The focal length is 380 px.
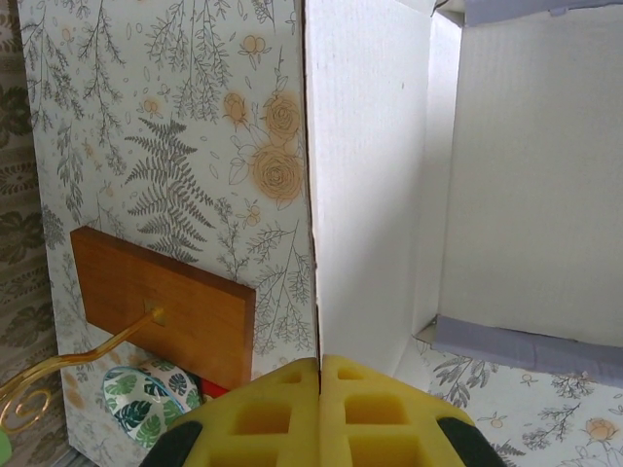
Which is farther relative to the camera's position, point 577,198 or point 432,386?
point 432,386

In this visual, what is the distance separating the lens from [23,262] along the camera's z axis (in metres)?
0.447

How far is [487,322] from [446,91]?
15.3cm

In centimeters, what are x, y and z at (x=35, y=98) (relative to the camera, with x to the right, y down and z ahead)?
(-26.6, -12.8, 35.8)

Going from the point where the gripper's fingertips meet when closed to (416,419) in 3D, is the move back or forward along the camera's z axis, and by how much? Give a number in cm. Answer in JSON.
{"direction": "back", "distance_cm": 3.0}

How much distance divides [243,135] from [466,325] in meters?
0.209

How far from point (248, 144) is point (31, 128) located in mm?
269

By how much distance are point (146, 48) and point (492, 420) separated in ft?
1.288

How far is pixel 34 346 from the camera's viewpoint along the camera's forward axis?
0.517m

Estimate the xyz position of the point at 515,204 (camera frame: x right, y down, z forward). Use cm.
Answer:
(12.0, -1.7, 22.6)

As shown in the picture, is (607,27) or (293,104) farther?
(293,104)

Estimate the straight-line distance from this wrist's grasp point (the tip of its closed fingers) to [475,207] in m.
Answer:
0.180

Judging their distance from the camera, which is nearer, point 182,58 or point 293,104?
point 293,104

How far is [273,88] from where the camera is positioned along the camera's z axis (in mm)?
260

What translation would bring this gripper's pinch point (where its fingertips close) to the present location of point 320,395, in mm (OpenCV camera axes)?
(0, -5, -21)

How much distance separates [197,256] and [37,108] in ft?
0.697

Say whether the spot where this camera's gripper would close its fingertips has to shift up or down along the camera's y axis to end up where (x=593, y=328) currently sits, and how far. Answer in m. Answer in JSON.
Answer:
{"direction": "down", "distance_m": 0.024}

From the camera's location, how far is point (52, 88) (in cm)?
34.4

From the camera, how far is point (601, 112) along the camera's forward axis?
0.195 m

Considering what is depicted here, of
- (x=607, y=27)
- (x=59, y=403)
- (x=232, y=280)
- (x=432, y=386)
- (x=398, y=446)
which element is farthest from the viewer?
(x=59, y=403)

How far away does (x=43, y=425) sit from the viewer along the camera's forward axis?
1.961 feet

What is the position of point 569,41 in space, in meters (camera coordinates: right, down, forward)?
(0.128, -0.096, 0.189)

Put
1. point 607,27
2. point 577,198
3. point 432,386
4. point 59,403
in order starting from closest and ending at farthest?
point 607,27 → point 577,198 → point 432,386 → point 59,403

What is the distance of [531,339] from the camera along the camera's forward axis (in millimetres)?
246

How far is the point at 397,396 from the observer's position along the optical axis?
0.071 m

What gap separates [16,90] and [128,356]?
0.313 metres

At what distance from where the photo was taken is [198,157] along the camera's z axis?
12.12 inches
